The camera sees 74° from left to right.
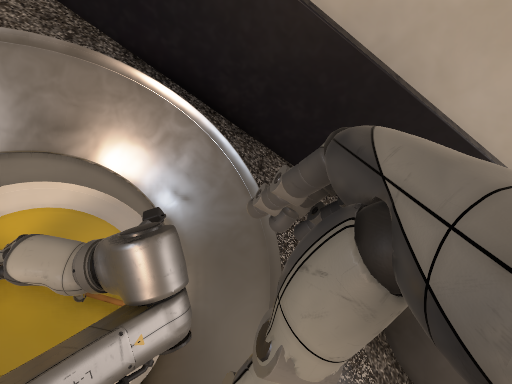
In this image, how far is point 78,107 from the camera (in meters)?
0.702

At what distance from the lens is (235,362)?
0.554m

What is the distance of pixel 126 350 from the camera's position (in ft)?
1.077

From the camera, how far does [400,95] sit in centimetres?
88.9

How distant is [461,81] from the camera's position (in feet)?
4.282

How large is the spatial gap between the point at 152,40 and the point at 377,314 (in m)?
1.042

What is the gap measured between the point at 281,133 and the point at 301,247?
98.9cm

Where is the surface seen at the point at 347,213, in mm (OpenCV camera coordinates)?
(24, 6, 90)

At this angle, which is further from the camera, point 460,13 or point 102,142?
point 460,13

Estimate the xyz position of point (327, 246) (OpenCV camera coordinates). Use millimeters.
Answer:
(18, 14, 87)

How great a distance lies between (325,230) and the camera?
91 mm

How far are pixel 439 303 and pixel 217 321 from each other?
0.599 meters

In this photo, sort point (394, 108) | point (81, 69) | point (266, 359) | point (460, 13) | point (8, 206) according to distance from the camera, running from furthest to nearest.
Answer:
point (460, 13)
point (394, 108)
point (81, 69)
point (8, 206)
point (266, 359)

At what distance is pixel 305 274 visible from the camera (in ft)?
0.297

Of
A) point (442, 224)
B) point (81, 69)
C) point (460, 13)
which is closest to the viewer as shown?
point (442, 224)

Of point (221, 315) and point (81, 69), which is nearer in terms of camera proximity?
point (221, 315)

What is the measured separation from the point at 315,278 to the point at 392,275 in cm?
1.9

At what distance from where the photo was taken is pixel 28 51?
0.643 meters

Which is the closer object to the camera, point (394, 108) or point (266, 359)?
point (266, 359)

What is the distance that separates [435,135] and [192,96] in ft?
2.347

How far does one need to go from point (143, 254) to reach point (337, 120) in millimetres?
772

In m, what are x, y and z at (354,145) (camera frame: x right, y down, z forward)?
(0.032, -0.015, 0.112)

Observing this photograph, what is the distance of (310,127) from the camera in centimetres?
102.2
